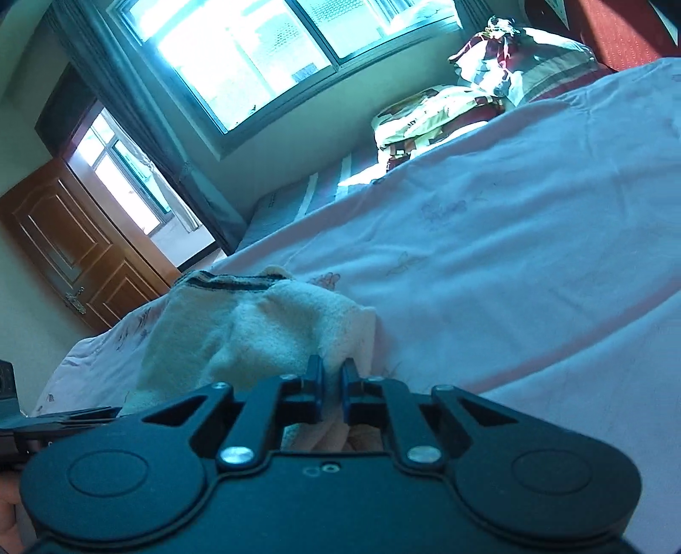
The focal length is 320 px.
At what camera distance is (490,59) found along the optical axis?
0.855 metres

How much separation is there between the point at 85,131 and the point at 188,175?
49.92 inches

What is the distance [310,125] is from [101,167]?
3418mm

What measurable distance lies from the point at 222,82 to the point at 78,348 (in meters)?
1.708

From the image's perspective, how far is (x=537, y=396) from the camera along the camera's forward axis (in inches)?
4.25

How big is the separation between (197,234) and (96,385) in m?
3.470

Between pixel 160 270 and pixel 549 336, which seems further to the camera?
pixel 160 270

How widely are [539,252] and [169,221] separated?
175.07 inches

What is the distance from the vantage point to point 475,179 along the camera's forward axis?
0.244 meters

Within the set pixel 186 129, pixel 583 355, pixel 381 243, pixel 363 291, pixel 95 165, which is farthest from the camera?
pixel 95 165

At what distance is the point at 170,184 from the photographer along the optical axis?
1.786 metres

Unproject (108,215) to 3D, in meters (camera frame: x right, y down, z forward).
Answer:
(-1.850, -0.616, 2.081)

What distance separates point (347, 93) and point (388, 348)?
1.698 m

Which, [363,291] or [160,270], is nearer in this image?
[363,291]

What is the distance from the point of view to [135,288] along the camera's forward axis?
7.087ft

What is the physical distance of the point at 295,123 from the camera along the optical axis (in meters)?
1.598

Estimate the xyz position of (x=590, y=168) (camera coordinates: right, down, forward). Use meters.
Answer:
(0.196, -0.093, 0.170)

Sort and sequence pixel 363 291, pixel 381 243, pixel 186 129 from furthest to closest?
pixel 186 129
pixel 381 243
pixel 363 291

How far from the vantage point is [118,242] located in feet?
6.961

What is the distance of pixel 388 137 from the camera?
3.503 feet

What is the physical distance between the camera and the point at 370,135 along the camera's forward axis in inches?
62.96

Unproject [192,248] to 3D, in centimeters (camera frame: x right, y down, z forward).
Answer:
(-167.1, -49.3, 347.4)

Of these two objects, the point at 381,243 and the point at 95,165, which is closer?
the point at 381,243
